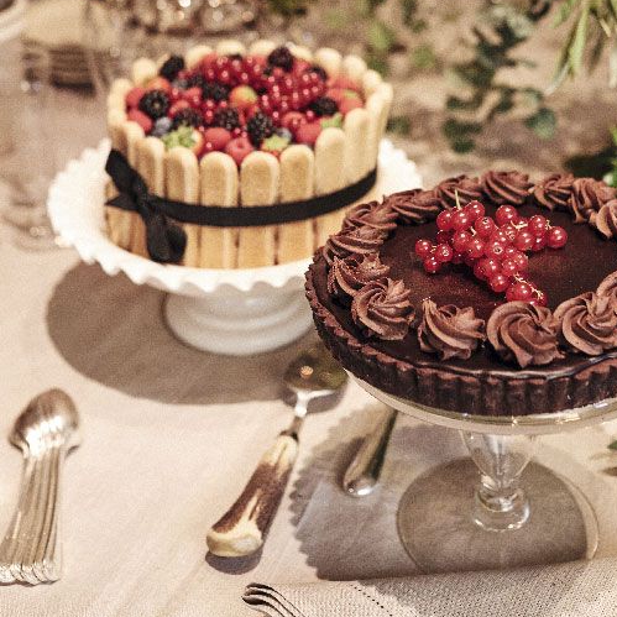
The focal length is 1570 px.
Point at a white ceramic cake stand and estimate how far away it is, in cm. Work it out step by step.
Location: (203, 292)
Endpoints: (55, 229), (303, 288)
Size in the image = √((303 − 55)² + (288 − 229)²) = 255 px
Real size ≈ 20.8 cm
Depth = focal length × real size ÷ size in the image = 1570 × 20.8 ÷ 255 = 128.1 cm
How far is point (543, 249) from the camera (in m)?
1.061
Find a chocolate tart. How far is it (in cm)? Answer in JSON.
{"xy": [489, 330], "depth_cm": 96.6}
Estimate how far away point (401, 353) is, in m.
0.975
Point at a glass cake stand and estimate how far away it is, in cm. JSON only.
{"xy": [501, 490], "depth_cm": 111.0}
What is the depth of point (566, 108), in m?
1.682
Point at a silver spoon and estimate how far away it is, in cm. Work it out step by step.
Location: (276, 460)
Endpoints: (229, 554), (325, 351)
Size in the image = √((325 − 229)² + (554 − 351)²) = 225 px
Real size ≈ 16.0 cm
Depth = focal length × real size ÷ size in the image = 1570 × 16.0 ÷ 225 = 111.6 cm
